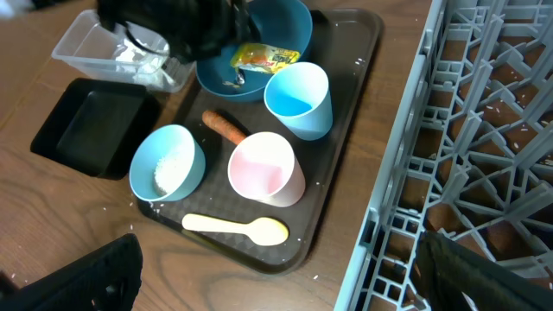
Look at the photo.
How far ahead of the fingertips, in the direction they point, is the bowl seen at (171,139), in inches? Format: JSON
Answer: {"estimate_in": 13.3}
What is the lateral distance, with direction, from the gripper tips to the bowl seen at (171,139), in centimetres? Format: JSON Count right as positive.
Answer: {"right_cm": -16.4}
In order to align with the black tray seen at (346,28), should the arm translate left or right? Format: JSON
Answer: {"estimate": "right"}
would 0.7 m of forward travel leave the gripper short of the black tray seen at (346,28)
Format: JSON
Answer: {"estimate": false}
